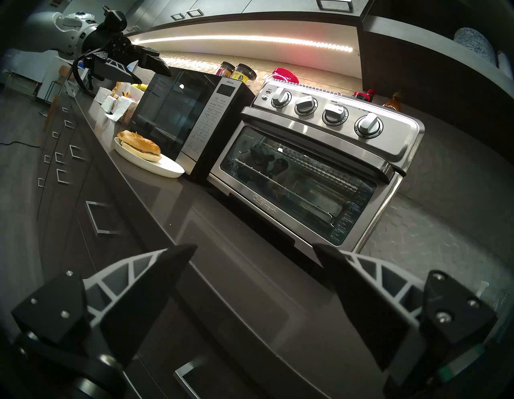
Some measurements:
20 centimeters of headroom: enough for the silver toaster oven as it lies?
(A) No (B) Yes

(A) No

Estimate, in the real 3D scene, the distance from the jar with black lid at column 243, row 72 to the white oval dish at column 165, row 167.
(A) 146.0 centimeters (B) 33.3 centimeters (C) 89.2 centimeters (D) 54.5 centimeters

(D) 54.5 centimeters

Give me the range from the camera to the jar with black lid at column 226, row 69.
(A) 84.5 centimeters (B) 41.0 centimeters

(A) 84.5 centimeters

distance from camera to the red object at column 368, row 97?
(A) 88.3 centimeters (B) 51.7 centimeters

(B) 51.7 centimeters

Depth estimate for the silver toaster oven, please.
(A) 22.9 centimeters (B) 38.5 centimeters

(B) 38.5 centimeters

